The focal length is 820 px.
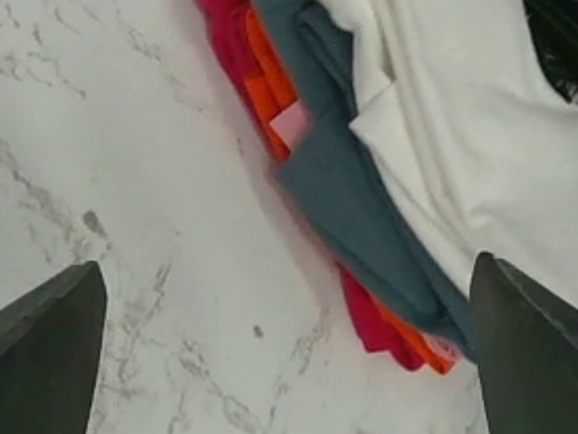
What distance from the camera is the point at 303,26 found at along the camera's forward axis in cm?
37.6

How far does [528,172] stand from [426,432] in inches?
6.02

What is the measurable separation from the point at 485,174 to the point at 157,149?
0.510 feet

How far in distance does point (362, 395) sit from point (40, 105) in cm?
21.4

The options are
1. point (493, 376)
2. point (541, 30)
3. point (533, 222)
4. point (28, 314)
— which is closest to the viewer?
point (28, 314)

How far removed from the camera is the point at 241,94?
429mm

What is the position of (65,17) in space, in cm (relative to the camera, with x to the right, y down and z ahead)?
(-10.6, -9.5, 38.4)

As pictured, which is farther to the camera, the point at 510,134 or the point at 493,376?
the point at 510,134

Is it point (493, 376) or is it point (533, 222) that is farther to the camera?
point (533, 222)

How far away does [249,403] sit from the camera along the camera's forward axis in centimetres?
38.5

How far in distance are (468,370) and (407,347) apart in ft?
0.20

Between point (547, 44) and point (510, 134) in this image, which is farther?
point (547, 44)

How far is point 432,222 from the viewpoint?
36.9 centimetres

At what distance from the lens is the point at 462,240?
1.215 ft

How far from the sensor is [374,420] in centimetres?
42.5

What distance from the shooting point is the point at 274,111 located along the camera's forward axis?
408 millimetres

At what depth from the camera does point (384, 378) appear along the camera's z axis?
437 mm

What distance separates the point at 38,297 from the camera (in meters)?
0.12

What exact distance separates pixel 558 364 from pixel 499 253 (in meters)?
0.28

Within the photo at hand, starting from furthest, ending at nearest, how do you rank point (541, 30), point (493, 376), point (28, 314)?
1. point (541, 30)
2. point (493, 376)
3. point (28, 314)

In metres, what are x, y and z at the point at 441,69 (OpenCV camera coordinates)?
(0.071, -0.068, 0.376)

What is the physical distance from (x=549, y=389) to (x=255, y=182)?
323 mm

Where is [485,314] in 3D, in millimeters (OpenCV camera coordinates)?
(33, 16, 140)
